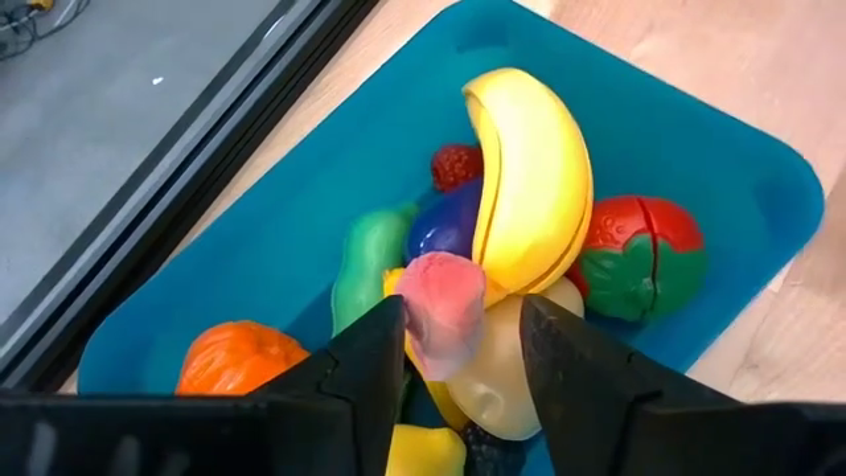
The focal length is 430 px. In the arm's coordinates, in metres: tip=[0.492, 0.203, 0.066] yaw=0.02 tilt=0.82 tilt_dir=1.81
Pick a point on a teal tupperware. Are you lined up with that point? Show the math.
Teal tupperware: pixel (740, 147)
Going straight down, the gripper lands at: (466, 316)
Gap right in the picture ≈ 0.074 m
Gap up in the picture ≈ 0.040 m
Picture right, in the arm's axes = (cos(yaw), sin(yaw)) = (cos(0.02), sin(0.02)) = (1.000, 0.020)
Picture up, in the arm's axes = (-sin(yaw), cos(yaw)) = (-0.020, 1.000)
Move = gap right × picture right + gap up × picture up = 0.074 × (1.000, 0.020) + 0.040 × (-0.020, 1.000) = (0.073, 0.041) m
Target = tip + move = (0.492, 0.203) + (0.073, 0.041) = (0.565, 0.244) m
Distance to move = √(0.073² + 0.041²) = 0.084 m
Lined up (within 0.02 m)? 0.084 ≥ 0.02, so no
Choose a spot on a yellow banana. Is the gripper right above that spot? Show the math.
Yellow banana: pixel (534, 185)
Going straight down, the gripper lands at: (466, 316)
Gap right in the picture ≈ 0.022 m
Gap up in the picture ≈ 0.041 m
Picture right, in the arm's axes = (cos(yaw), sin(yaw)) = (cos(0.02), sin(0.02)) = (1.000, 0.020)
Picture up, in the arm's axes = (-sin(yaw), cos(yaw)) = (-0.020, 1.000)
Move = gap right × picture right + gap up × picture up = 0.022 × (1.000, 0.020) + 0.041 × (-0.020, 1.000) = (0.021, 0.041) m
Target = tip + move = (0.492, 0.203) + (0.021, 0.041) = (0.513, 0.244) m
Distance to move = √(0.021² + 0.041²) = 0.046 m
Lined up (within 0.02 m)? 0.046 ≥ 0.02, so no
